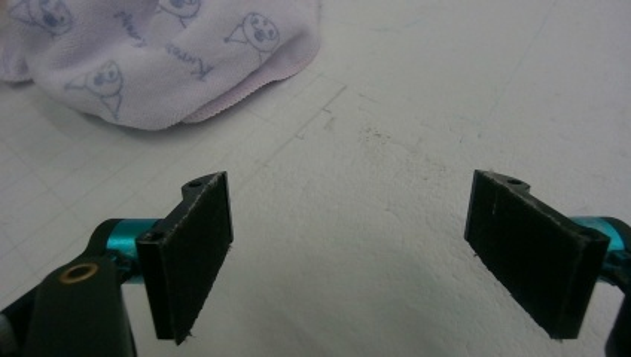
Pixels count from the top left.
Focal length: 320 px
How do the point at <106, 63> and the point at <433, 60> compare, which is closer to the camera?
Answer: The point at <106, 63>
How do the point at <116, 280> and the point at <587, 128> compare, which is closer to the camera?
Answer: The point at <116, 280>
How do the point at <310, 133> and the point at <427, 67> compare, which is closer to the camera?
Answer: The point at <310, 133>
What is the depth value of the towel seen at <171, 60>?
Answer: 6.4 inches
